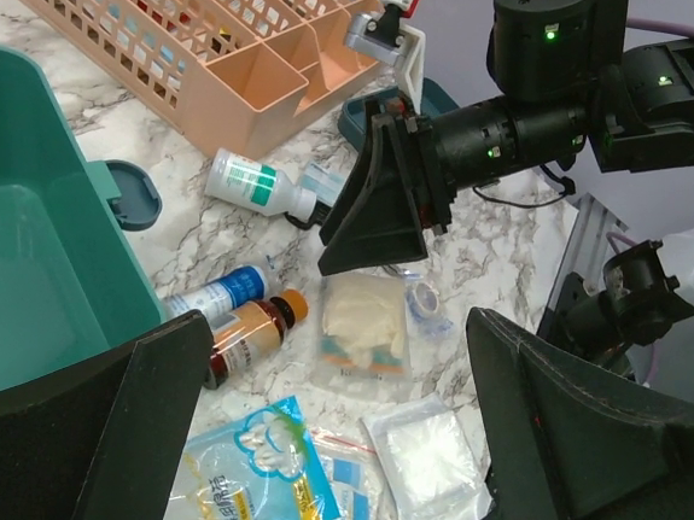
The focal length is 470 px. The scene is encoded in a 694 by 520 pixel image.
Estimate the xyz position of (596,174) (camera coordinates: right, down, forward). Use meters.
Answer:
(0.406, -0.139, 0.753)

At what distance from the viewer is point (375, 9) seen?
24.47 inches

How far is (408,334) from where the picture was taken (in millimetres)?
463

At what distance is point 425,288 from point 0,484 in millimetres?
447

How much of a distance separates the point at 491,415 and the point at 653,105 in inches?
10.16

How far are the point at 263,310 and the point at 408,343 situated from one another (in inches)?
5.87

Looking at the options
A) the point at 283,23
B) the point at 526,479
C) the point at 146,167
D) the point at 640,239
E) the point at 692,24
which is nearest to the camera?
the point at 526,479

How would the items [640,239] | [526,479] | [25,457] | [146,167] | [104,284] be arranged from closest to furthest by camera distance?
1. [25,457]
2. [526,479]
3. [104,284]
4. [146,167]
5. [640,239]

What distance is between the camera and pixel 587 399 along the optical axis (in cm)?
7.6

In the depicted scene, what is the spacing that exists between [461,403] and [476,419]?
20mm

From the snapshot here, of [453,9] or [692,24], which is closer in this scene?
[692,24]

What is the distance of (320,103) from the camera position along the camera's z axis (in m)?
0.538

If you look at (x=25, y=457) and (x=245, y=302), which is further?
(x=245, y=302)

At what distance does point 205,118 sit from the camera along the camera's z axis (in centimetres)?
44.0

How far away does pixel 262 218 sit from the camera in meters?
0.461

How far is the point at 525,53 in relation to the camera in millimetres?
271

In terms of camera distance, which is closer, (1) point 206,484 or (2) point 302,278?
(1) point 206,484

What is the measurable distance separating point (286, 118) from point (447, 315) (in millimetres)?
264

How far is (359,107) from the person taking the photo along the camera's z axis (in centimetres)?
60.5

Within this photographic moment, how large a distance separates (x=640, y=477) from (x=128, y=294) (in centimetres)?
26.6

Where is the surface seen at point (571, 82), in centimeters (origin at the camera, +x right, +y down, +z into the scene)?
(13.8, -10.9, 28.6)

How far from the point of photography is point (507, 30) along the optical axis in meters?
0.268

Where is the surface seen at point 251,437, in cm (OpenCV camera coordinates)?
(-6.7, 12.5, 33.4)
